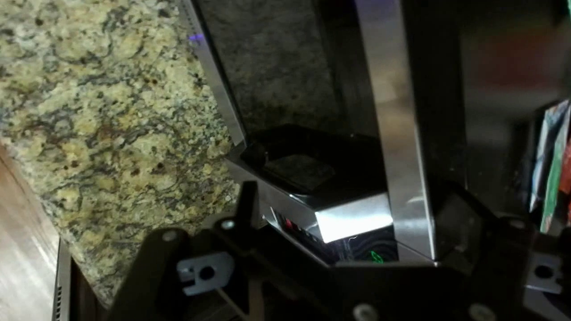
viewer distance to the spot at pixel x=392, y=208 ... 6 inches
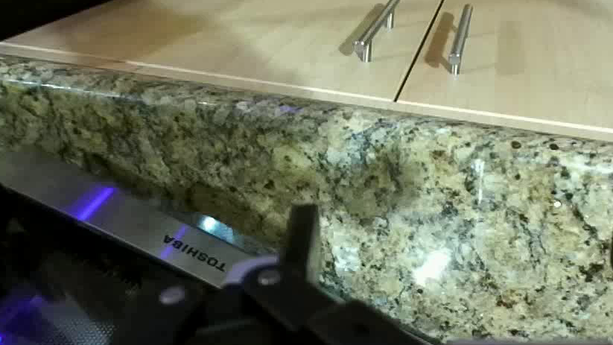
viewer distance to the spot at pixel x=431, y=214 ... 15 inches
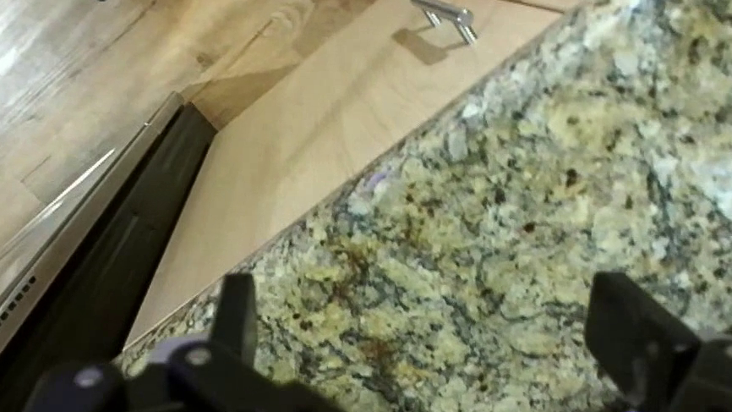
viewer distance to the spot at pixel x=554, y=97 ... 12 inches
